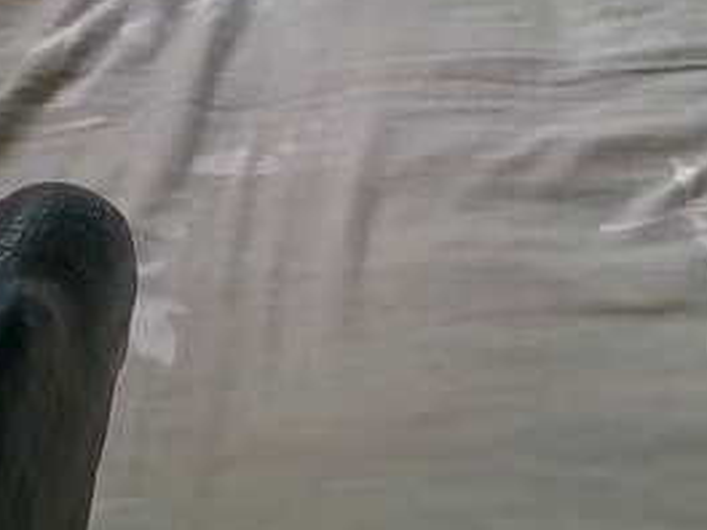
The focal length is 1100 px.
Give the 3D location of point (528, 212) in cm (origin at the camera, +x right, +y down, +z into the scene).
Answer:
(7.5, -2.3, 46.4)

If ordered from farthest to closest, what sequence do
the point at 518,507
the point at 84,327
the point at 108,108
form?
the point at 108,108
the point at 518,507
the point at 84,327

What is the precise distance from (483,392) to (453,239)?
76 millimetres

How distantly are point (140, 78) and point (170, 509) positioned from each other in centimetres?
24.3

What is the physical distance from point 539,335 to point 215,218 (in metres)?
0.158

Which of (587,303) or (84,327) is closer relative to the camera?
(84,327)

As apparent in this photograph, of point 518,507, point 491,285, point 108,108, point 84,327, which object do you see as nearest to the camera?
point 84,327

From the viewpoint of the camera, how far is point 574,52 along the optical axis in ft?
1.706

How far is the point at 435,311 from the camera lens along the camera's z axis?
0.440 meters

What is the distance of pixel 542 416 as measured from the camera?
404mm

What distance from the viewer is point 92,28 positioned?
1.913 feet

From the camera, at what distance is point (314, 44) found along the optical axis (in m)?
0.553

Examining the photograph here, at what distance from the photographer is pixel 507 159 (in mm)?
484

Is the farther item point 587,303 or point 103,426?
point 587,303

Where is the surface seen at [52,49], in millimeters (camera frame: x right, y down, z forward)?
(-164, -117, 576)

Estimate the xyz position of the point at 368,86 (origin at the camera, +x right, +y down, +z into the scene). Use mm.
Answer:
(7, -88, 528)

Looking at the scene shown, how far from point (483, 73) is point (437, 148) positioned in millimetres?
53

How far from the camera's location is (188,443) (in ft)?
1.385

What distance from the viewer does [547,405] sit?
16.02 inches

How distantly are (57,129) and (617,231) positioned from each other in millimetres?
282

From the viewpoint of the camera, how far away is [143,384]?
44.2 cm

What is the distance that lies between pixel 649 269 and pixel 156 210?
222mm

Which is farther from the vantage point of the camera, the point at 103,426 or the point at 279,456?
the point at 279,456
